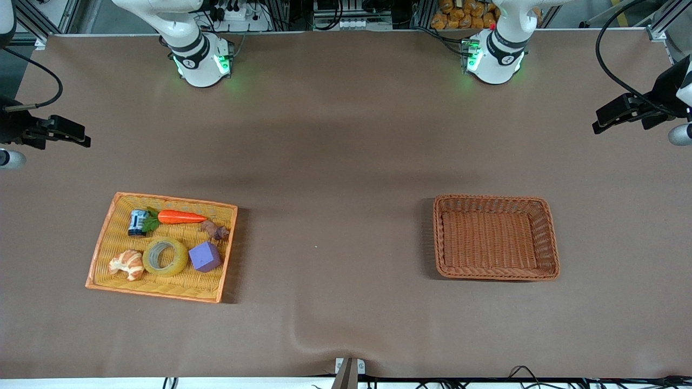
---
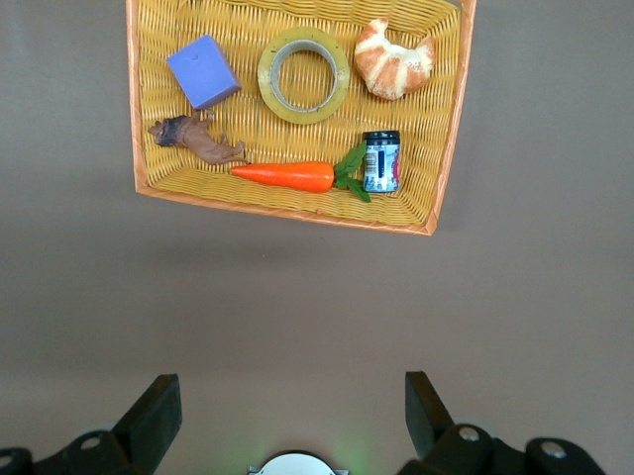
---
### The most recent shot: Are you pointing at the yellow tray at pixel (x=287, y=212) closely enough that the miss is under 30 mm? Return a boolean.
False

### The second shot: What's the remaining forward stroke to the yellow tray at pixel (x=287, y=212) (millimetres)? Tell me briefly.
Close to 346 mm.

